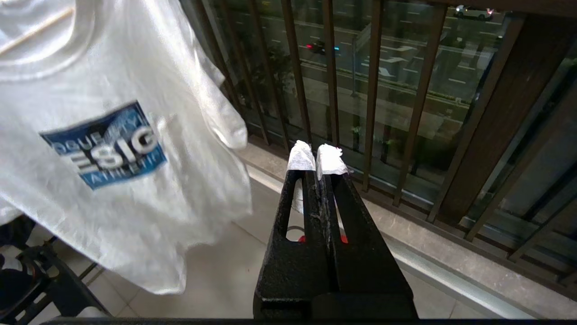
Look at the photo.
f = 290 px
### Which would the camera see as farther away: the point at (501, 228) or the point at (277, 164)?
the point at (277, 164)

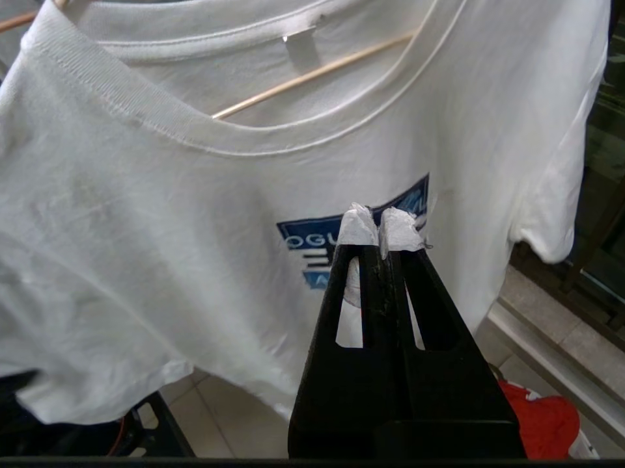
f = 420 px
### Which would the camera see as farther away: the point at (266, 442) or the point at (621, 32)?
the point at (266, 442)

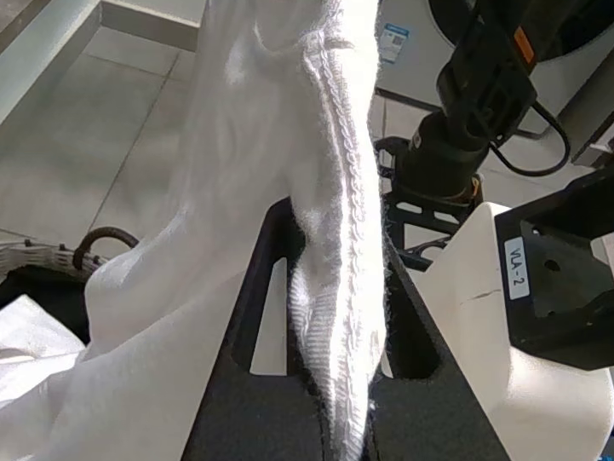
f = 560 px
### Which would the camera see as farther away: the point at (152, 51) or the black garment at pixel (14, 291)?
the point at (152, 51)

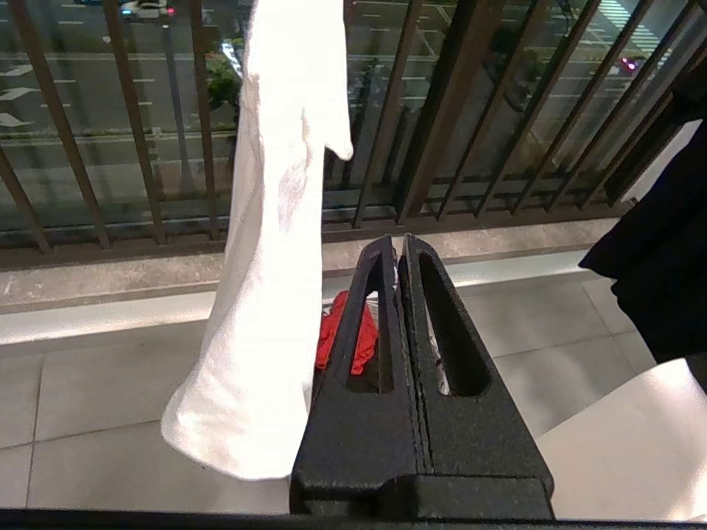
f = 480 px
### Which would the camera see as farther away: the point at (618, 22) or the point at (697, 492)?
the point at (618, 22)

